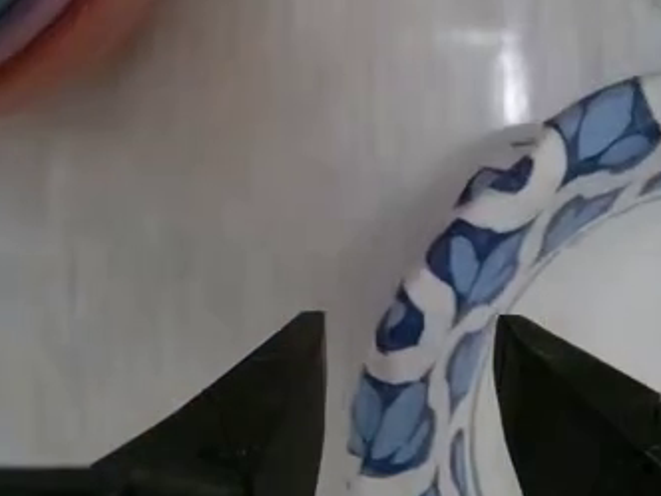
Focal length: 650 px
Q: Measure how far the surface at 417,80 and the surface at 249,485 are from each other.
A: about 14.0 cm
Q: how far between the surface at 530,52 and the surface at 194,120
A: about 9.6 cm
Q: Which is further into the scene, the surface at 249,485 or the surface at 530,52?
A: the surface at 530,52
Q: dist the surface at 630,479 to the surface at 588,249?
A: about 11.9 cm
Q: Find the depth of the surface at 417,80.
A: about 17.7 cm
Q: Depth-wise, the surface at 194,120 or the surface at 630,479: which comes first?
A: the surface at 630,479
